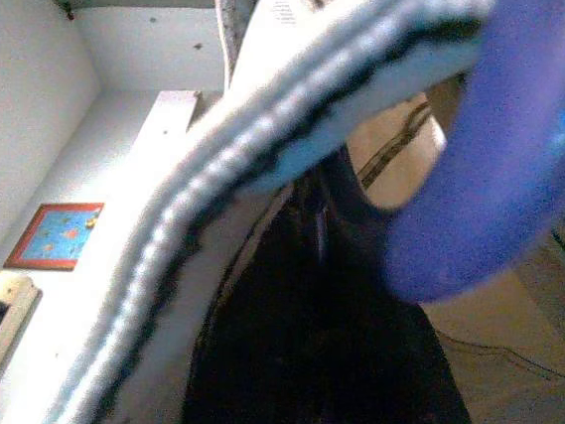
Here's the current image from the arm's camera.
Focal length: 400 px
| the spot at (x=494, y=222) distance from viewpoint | 77mm |
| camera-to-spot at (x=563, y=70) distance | 60mm |
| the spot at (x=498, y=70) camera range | 67mm |
